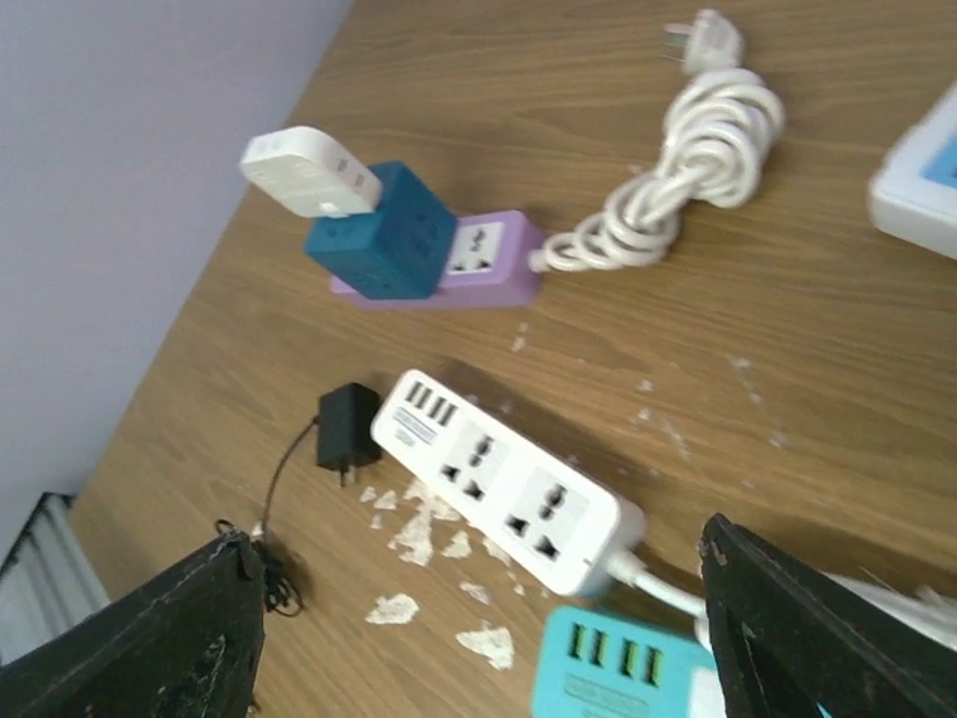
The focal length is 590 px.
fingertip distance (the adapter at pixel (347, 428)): 28.0 centimetres
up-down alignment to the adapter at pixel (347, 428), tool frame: down by 12.6 centimetres
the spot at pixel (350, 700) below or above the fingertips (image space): below
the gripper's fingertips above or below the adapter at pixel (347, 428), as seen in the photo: below
